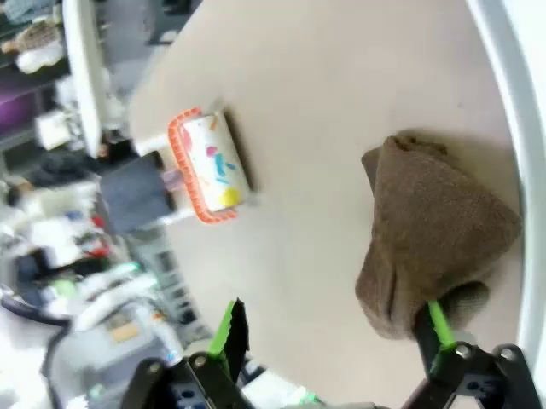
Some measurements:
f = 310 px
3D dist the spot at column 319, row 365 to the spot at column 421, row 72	14.8 inches
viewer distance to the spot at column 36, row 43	117.0 inches
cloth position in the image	column 436, row 231
